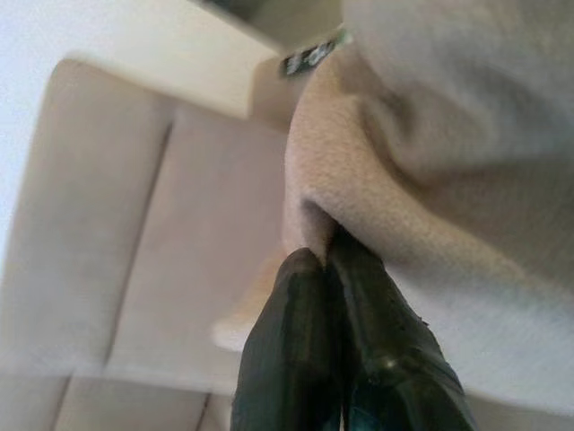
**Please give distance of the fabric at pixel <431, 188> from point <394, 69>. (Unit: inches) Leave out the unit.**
1.2

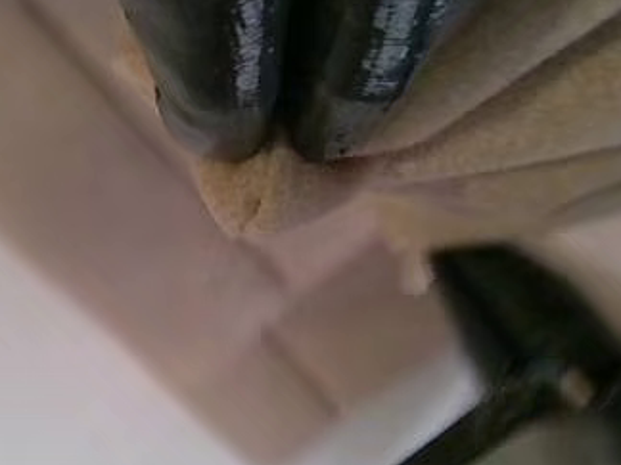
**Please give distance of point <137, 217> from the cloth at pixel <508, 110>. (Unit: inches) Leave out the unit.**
32.3

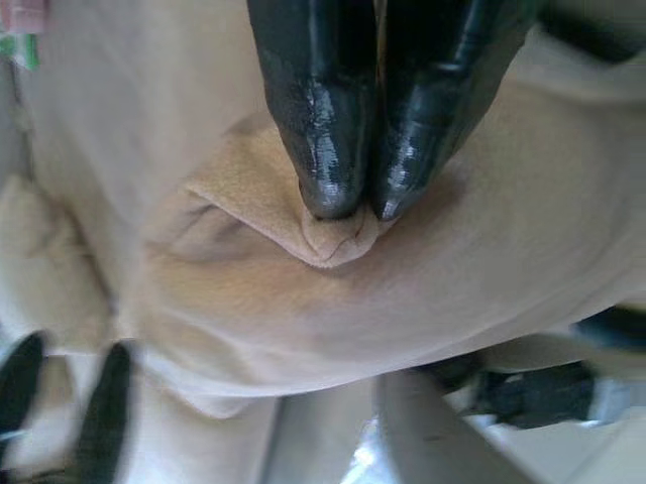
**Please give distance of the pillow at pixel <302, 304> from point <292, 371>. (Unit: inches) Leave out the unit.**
1.9

